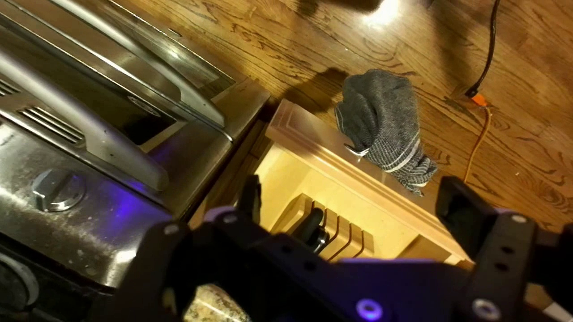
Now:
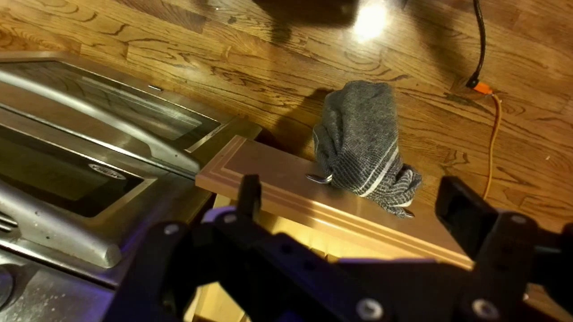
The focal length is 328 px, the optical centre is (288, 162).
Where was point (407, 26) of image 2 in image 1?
[426, 26]
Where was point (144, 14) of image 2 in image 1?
out of view
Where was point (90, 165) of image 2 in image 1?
[129, 97]
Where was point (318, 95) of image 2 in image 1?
[330, 74]
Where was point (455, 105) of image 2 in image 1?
[451, 110]
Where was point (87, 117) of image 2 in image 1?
[124, 50]
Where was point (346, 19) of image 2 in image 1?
[373, 7]
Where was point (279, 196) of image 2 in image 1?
[329, 157]
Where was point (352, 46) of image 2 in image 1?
[372, 34]
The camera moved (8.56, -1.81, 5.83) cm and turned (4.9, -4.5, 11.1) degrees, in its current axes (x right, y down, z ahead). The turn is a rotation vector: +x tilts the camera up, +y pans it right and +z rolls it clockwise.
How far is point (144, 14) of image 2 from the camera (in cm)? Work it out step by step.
In image 1: out of view, so can't triangulate
Depth: about 113.1 cm
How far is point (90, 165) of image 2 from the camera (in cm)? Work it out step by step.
In image 1: (129, 97)
Lens distortion: small
With the camera's turn undone = (129, 97) rotated by (-4.9, 4.5, -11.1) degrees = (154, 155)
Shift in x = 154 - 90 = 64 px
Pixels from centre = 154 - 288 = -134 px
Depth = (focal length * move right - pixels from centre * move ahead) / shift = (328 * 8.56 - (-134) * 5.83) / 64 = (2807.68 - (-781.22)) / 64 = 3588.9 / 64 = 56.1 cm
